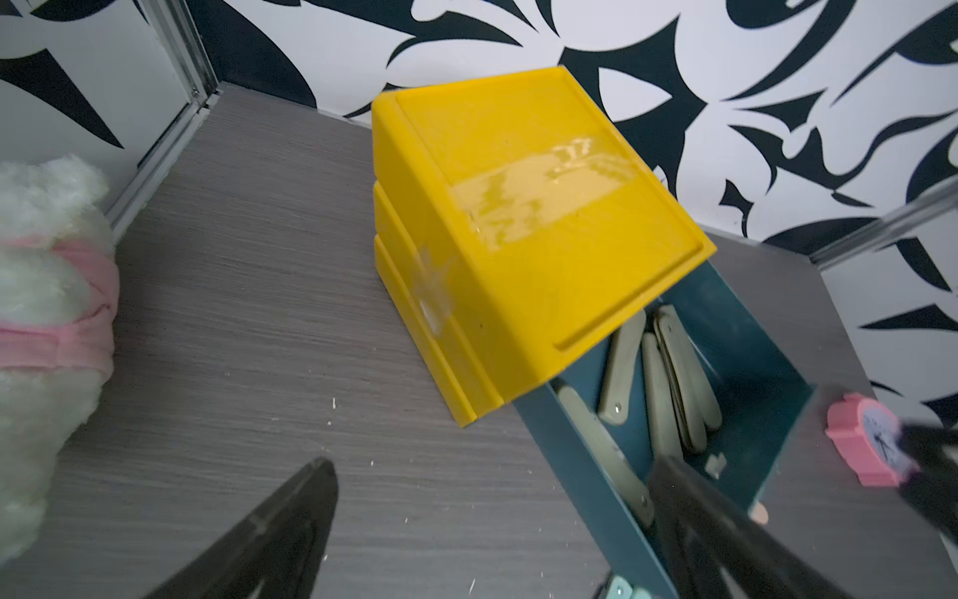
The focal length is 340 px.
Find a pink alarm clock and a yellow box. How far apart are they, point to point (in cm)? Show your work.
Pink alarm clock: pixel (863, 431), depth ≈ 47.3 cm
Yellow box: pixel (534, 233), depth ≈ 20.7 cm
Difference in the image plane ≈ 54.9 cm
Depth difference = 47.3 − 20.7 = 26.6 cm
Distance = √(difference in the image plane² + depth difference²) = √(54.9² + 26.6²) = 61.0 cm
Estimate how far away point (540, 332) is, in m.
0.180
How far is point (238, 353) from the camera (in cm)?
33.5
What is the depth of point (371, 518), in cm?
30.7
